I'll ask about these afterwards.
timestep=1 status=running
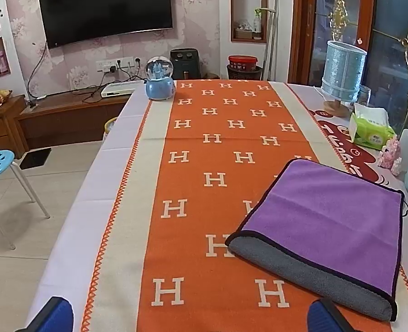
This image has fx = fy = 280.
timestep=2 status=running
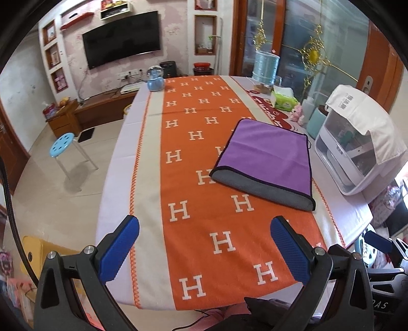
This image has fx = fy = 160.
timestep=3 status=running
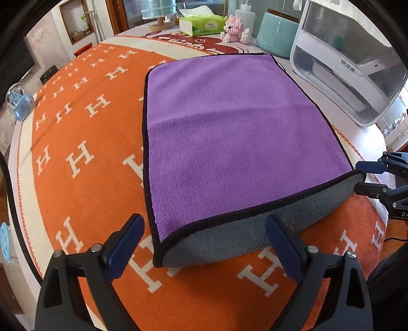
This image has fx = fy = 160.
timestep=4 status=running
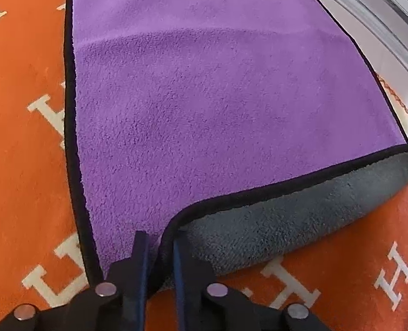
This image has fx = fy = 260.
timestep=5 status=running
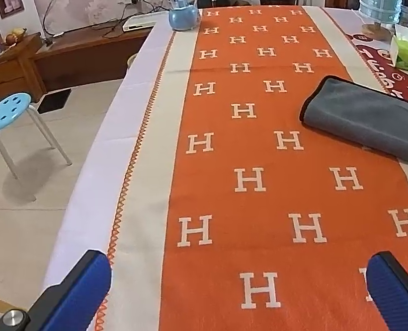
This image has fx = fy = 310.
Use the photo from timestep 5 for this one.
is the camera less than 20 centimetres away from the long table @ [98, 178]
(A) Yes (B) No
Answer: B
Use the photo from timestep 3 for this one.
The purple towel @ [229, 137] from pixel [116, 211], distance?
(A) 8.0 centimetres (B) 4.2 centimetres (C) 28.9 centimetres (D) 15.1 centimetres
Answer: D
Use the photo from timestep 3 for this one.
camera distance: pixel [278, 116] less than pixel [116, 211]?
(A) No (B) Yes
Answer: A
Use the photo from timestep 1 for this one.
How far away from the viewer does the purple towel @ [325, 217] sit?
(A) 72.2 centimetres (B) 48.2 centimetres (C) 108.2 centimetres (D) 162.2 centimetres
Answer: B
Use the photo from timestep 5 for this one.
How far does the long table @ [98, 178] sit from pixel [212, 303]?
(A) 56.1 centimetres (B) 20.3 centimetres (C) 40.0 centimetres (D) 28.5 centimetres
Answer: D
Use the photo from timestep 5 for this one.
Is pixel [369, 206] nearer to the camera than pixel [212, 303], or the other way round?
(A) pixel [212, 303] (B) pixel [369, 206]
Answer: A
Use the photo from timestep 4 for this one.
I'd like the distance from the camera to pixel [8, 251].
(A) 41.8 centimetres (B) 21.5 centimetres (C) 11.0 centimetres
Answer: C
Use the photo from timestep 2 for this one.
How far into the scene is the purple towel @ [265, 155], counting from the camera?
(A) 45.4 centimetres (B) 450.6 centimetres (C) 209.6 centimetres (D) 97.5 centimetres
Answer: A
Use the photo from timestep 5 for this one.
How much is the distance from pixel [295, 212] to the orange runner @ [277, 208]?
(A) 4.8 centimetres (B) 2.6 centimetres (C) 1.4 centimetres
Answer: B
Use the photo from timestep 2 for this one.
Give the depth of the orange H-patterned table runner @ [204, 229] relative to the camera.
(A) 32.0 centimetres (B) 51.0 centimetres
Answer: A
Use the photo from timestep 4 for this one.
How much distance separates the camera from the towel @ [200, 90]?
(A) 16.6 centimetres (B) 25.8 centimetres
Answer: A
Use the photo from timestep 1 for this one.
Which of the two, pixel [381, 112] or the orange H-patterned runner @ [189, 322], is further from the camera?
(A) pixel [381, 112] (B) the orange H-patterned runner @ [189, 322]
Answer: A
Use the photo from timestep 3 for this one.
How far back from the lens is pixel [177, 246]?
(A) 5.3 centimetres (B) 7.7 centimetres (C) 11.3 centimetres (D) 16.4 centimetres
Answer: C
